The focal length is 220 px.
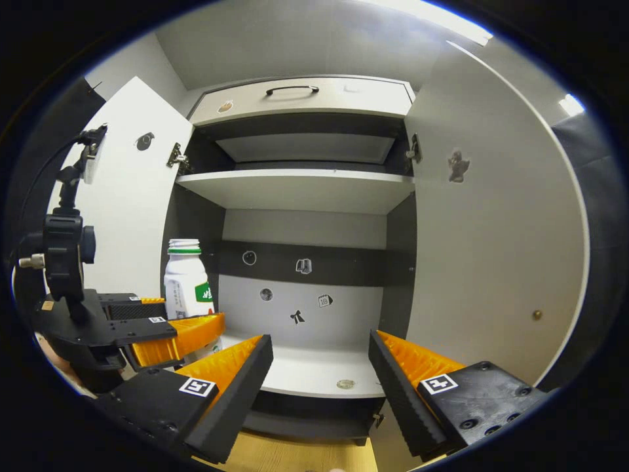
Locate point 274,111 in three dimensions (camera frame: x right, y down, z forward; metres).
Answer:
(-0.082, -0.289, 0.353)

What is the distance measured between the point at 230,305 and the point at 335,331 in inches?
12.62

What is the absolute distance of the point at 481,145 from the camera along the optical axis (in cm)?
13.8

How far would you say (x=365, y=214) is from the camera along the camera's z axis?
1.897 feet

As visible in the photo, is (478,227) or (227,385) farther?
(478,227)

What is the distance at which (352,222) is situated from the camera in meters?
0.576

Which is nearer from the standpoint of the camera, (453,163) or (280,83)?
(453,163)

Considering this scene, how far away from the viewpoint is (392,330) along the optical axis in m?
0.398

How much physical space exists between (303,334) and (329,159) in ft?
1.915

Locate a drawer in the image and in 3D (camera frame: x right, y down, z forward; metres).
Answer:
(302,99), at (-0.026, -0.321, 0.348)

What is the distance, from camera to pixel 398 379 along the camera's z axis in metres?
0.074

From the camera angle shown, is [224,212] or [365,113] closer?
[365,113]

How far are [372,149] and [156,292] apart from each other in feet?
2.088

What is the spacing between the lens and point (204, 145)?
0.436m

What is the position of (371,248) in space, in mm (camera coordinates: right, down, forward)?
(156, 37, 560)

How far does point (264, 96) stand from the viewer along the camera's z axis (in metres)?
0.360

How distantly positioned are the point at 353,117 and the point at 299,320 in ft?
1.913

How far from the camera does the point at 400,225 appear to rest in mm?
437
